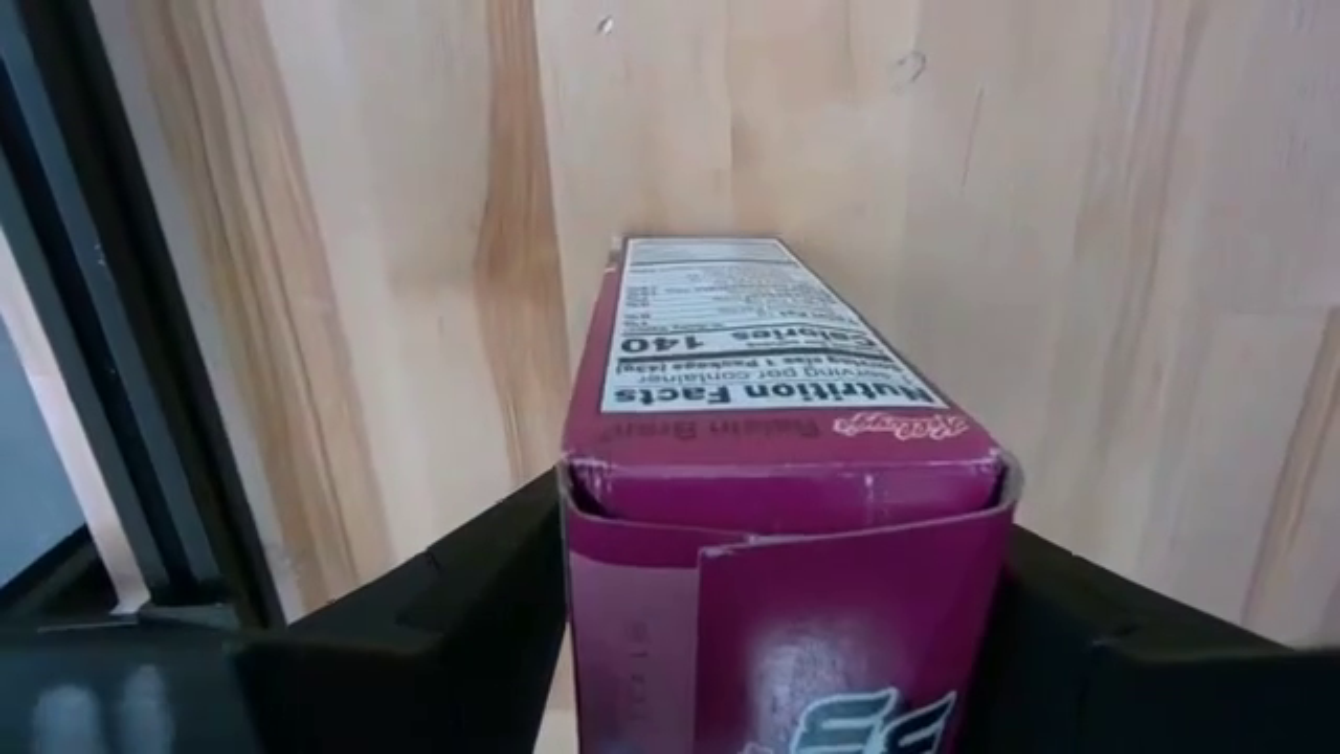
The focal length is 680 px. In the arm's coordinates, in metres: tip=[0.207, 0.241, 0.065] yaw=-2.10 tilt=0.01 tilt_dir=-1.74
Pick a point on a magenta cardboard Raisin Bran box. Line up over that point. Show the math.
Magenta cardboard Raisin Bran box: pixel (788, 489)
Spot straight below the gripper: (736, 501)
Gap right in the image ≈ 0.000 m
Gap up in the image ≈ 0.027 m
Image right, in the arm's axes = (cos(yaw), sin(yaw)) = (cos(-2.10), sin(-2.10)) = (-0.505, -0.863)
Image up, in the arm's axes = (-sin(yaw), cos(yaw)) = (0.863, -0.505)
Move = gap right · image right + gap up · image up = 0.000 · (-0.505, -0.863) + 0.027 · (0.863, -0.505) = (0.023, -0.014) m
New position = tip + move = (0.207, 0.241) + (0.023, -0.014) = (0.230, 0.227) m
Length of the move = √(0.023² + (-0.014)²) = 0.027 m
Lined up before the move (within 0.02 m)? 0.027 ≥ 0.02, so no
